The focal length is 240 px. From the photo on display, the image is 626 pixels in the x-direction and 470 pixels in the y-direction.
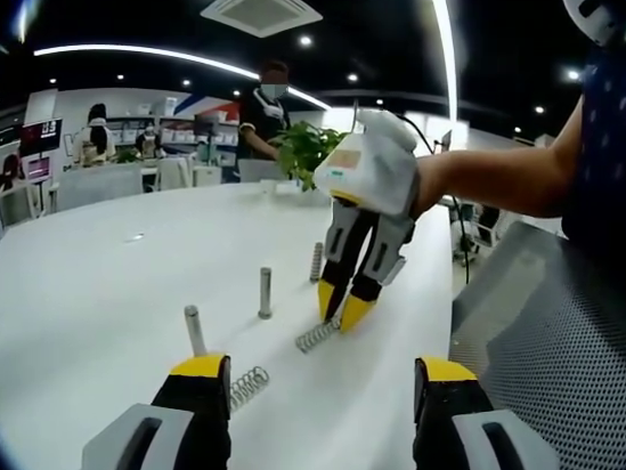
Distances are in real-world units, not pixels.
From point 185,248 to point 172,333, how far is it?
246mm

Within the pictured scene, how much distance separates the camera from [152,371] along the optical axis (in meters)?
0.15

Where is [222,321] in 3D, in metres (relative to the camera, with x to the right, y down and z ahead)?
(-0.101, 0.094, 0.243)

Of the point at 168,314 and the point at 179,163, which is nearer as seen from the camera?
the point at 168,314

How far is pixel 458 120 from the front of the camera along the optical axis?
3896 millimetres

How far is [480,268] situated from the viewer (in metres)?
0.30

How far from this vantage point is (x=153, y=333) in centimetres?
19.7

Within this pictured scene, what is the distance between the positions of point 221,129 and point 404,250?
14.822 feet

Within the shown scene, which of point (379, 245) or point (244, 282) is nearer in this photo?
point (379, 245)

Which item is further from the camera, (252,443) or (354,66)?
(354,66)

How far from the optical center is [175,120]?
3733 mm

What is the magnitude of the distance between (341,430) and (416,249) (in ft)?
1.68

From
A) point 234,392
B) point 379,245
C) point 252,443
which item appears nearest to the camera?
point 252,443

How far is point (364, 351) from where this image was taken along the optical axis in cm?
22.1

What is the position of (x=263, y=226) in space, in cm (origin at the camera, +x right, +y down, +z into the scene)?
(-12.5, -2.2, 60.4)

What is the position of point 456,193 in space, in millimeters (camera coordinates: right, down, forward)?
(162, -50, 237)

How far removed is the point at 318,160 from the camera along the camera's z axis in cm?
84.1

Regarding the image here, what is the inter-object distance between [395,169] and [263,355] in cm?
19.6

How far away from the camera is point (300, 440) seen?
12.3 cm

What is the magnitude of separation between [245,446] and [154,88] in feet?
17.10

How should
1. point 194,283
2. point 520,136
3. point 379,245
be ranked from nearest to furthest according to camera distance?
point 379,245, point 194,283, point 520,136

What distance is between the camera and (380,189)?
0.535ft

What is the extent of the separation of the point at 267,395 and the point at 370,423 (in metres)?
0.08
